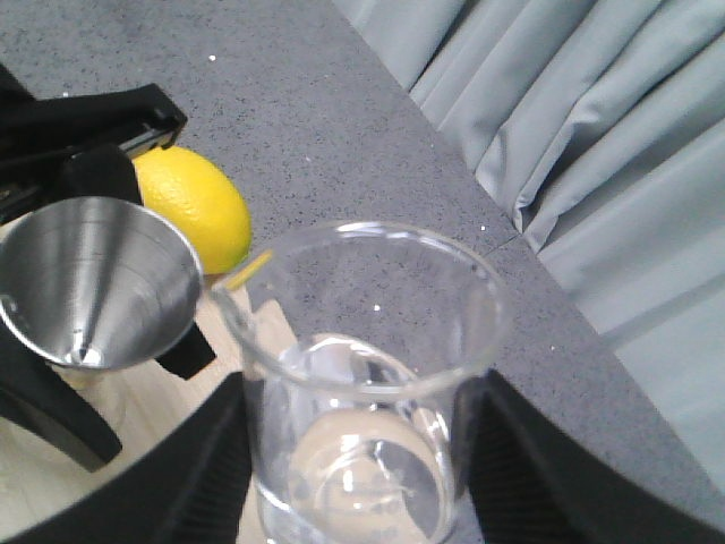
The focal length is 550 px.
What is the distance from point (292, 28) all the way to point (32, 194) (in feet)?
1.553

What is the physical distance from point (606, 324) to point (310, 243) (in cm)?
51.4

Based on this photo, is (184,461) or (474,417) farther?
(474,417)

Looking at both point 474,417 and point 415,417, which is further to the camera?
point 474,417

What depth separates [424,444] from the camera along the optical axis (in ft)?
0.273

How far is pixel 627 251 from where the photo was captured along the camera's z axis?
53.4cm

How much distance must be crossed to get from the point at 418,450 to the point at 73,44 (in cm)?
44.6

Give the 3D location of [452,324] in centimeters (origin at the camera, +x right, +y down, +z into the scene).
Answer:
(2.1, 1.6, 13.8)

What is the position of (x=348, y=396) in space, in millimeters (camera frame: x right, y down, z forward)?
(-3, 18, 75)

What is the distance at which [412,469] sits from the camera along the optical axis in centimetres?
8.4

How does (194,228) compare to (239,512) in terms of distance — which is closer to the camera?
(239,512)

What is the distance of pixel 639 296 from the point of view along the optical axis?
551 millimetres

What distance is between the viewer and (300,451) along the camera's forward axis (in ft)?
0.268

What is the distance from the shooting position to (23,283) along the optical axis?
132mm

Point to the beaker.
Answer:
(363,373)

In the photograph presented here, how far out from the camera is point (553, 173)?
0.545 m

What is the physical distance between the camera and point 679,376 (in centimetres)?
54.3

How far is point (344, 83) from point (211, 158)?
0.206 meters
